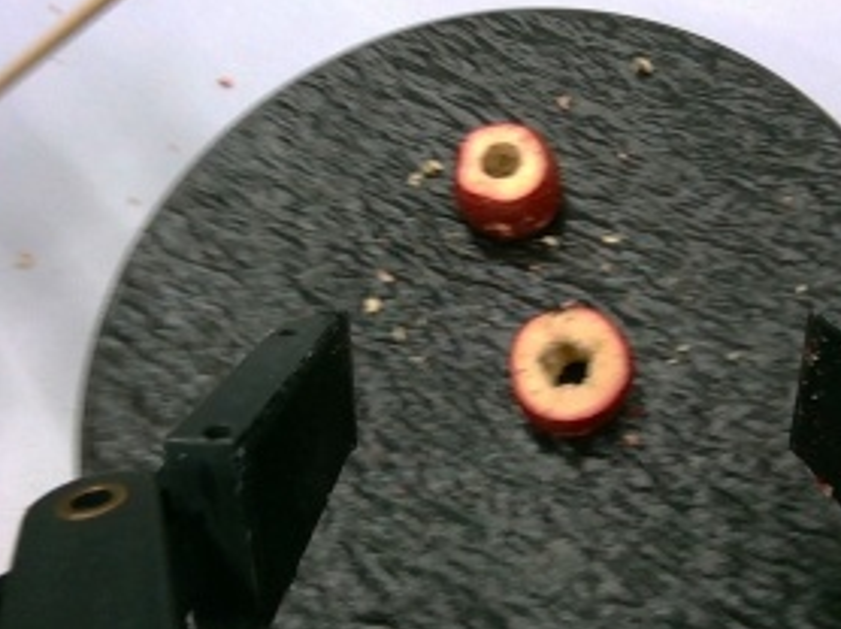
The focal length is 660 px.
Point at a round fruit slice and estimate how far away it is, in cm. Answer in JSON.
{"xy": [573, 355], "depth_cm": 15.1}
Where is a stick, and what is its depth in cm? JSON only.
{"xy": [1, 83], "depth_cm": 26.4}
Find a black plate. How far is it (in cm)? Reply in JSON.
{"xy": [509, 551], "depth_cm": 14.6}
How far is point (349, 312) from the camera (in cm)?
18.1
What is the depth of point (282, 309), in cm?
18.2
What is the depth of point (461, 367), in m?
0.170
